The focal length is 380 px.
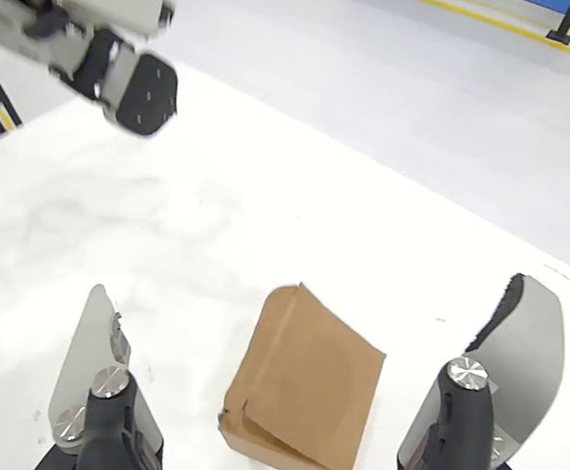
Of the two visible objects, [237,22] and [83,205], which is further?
[237,22]

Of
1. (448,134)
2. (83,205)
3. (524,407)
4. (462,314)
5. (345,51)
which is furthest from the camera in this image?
(345,51)

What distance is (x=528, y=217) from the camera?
132.0cm

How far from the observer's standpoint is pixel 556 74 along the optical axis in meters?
1.896

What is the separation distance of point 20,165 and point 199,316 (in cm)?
31.5

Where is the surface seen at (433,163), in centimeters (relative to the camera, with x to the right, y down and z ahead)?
(55.5, -27.5, 147.4)

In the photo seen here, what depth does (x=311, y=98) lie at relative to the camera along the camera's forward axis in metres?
1.719

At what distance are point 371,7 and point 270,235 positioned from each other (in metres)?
2.390

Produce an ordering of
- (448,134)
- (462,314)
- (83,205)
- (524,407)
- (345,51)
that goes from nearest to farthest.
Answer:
(524,407) < (462,314) < (83,205) < (448,134) < (345,51)

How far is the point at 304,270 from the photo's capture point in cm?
37.3

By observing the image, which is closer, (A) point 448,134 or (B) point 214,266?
(B) point 214,266

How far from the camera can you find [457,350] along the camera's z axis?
0.320 m

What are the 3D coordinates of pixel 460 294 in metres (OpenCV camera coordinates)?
(0.165, 0.059, 0.357)

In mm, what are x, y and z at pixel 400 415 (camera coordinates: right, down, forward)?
(88, 145, 286)

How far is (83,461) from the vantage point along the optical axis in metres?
0.070

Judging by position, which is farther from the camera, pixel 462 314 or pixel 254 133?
pixel 254 133

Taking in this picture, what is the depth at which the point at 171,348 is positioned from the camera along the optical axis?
1.054ft

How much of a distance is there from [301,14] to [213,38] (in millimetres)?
545

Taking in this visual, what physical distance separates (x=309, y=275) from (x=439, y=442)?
304 mm

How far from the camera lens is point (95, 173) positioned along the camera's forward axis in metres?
0.457

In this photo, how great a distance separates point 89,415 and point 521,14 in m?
2.801

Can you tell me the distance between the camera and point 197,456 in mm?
267

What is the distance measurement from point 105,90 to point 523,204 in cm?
147.1
